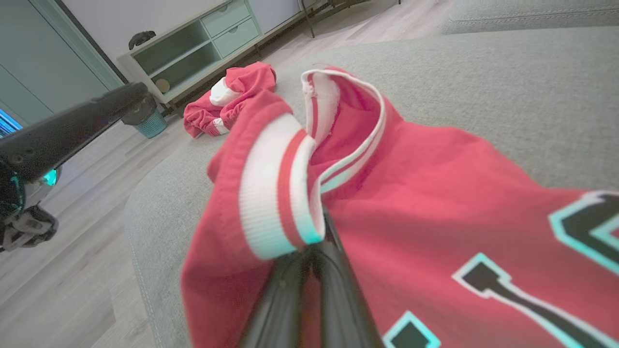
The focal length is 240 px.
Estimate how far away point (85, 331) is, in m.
0.684
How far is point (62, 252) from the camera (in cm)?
106.6
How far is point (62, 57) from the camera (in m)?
1.959
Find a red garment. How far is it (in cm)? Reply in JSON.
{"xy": [211, 114], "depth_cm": 33.6}
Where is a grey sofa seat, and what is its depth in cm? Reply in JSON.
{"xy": [519, 86], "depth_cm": 16.8}
